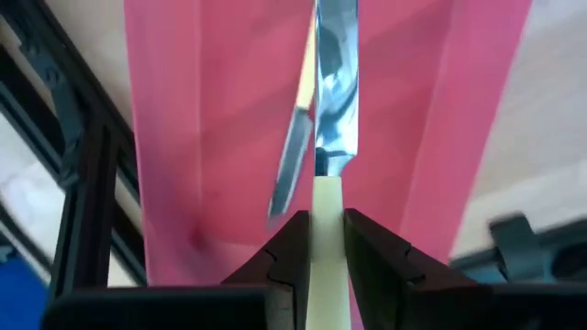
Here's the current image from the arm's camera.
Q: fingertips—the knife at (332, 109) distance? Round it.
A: Something like 4 centimeters.
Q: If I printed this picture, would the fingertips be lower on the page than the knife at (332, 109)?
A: Yes.
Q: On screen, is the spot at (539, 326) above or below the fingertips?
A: The spot at (539, 326) appears below the fingertips in the image.
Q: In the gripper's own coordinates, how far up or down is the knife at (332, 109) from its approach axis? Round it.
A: You'd move 4 centimeters up.
